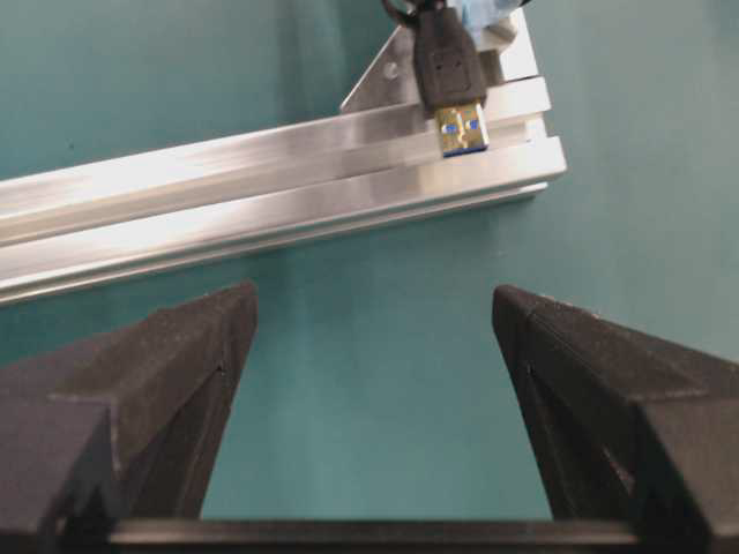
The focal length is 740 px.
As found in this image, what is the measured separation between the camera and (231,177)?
0.680 feet

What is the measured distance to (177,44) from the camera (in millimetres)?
240

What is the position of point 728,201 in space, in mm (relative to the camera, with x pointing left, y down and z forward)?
(-123, -24, 243)

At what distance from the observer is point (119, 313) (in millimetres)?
229

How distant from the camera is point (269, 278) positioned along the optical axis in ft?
0.764

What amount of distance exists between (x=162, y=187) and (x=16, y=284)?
4.7 centimetres

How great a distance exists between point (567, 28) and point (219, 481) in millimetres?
187

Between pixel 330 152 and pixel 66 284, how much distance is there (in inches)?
3.39

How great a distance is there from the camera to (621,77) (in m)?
0.246

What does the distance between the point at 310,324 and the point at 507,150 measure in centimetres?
8.0

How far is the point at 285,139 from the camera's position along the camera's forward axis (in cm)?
20.8

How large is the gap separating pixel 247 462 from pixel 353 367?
4.4 cm

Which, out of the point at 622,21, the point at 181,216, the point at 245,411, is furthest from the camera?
the point at 622,21

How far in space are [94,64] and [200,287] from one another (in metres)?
0.082

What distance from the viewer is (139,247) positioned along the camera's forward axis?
202 millimetres

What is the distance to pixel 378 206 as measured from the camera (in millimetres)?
207

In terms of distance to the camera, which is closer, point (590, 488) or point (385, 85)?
point (590, 488)

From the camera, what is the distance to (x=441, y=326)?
23.3 cm

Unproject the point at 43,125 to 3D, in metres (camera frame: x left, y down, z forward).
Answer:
(0.101, -0.047, 0.235)

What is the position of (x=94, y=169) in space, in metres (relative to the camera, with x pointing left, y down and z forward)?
(0.073, -0.029, 0.203)

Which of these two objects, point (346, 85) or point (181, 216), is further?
point (346, 85)

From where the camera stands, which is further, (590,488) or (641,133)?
(641,133)

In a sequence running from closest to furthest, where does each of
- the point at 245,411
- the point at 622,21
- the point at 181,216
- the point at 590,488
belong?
the point at 590,488, the point at 181,216, the point at 245,411, the point at 622,21
